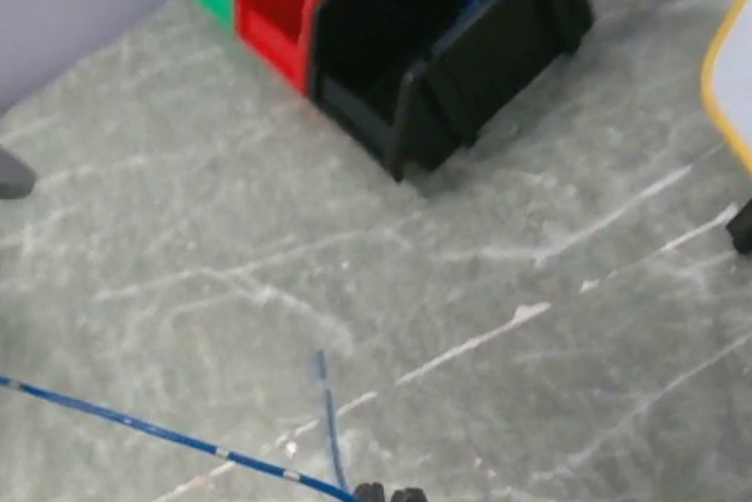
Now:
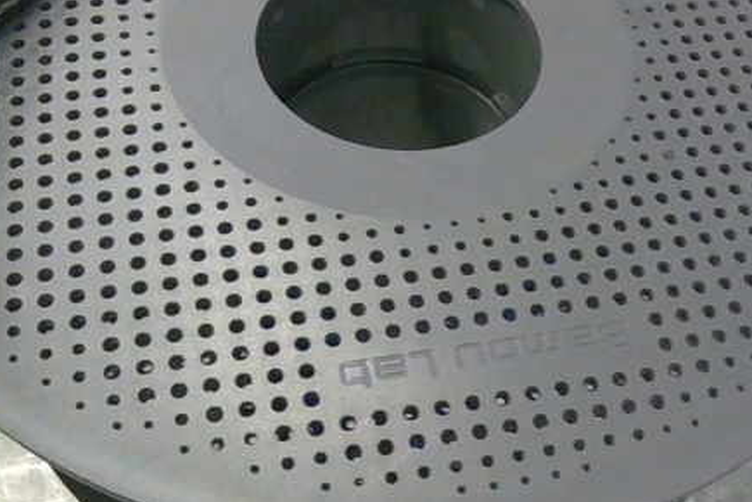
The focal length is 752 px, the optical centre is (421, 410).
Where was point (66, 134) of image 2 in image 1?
out of view
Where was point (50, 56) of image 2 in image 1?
out of view
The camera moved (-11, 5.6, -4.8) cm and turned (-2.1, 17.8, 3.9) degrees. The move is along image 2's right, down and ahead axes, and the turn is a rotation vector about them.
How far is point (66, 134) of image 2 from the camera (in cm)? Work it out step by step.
In image 1: out of view, so can't triangulate
Estimated depth ≈ 12.1 cm
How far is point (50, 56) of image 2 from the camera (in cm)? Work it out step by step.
In image 1: out of view, so can't triangulate
Estimated depth ≈ 12.9 cm
